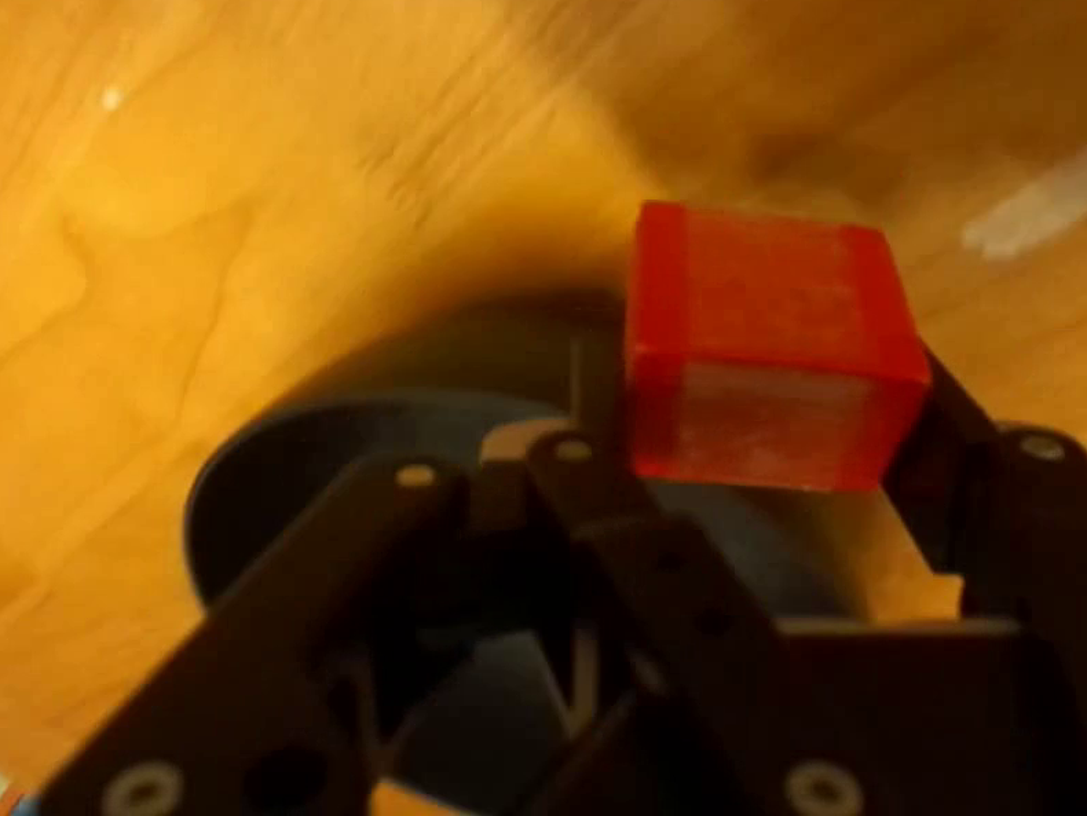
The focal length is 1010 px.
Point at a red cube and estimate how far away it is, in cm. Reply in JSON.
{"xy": [775, 300], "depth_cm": 15.7}
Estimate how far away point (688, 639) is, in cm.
8.5
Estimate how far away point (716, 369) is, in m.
0.147
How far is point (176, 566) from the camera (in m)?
0.380
